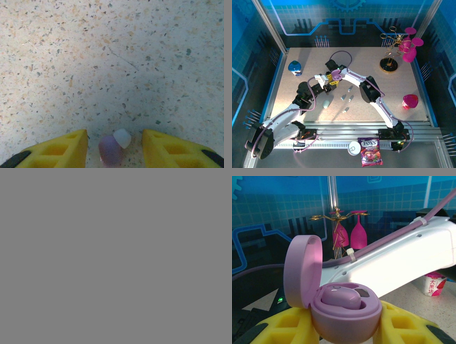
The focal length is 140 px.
Taking depth into account, the open purple case near (302, 270) and the spot at (372, 196) are 75.7 centimeters apart.
The distance between the lens and the open purple case near (302, 270) is 5.7 centimeters.
From the lens, the spot at (299, 302) is about 6.1 centimeters away.
The depth of the spot at (242, 185) minus the depth of the spot at (279, 327) comes out to 40.8 centimeters.
The spot at (279, 327) and the spot at (366, 183) sit about 78.9 centimeters from each other.
